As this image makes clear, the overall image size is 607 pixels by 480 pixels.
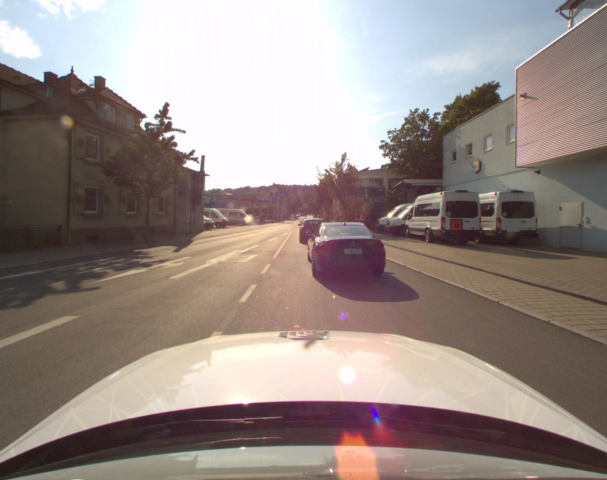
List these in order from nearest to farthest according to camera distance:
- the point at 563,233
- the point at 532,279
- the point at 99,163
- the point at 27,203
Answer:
the point at 532,279
the point at 563,233
the point at 27,203
the point at 99,163

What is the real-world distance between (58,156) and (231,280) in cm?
1368

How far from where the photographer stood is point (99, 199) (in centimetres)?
1737

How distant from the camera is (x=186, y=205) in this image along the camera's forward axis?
26.5 m

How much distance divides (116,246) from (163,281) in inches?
415

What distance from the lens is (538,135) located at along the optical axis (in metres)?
14.3

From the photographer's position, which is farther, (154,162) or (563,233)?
(154,162)

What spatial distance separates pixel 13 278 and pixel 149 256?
454cm

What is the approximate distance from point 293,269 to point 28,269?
867cm

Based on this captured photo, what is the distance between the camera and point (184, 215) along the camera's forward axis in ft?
86.4

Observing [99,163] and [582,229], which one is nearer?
[582,229]

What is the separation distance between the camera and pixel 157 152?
1683 centimetres

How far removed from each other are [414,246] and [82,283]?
13032 millimetres

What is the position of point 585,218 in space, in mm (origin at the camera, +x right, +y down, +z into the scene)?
(12015, -924, 13273)

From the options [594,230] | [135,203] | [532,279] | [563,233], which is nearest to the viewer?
[532,279]

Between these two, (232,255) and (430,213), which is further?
(430,213)

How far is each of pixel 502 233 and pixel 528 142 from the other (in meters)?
4.64

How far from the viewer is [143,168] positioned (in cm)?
1772

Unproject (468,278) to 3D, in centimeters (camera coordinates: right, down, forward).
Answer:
(381, 86, 729)

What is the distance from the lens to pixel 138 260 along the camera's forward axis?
11895 millimetres

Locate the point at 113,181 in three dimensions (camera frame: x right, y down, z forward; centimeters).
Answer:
(-1139, -345, 1821)

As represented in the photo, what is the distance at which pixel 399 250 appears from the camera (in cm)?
1320

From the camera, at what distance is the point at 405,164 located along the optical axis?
28.8 meters
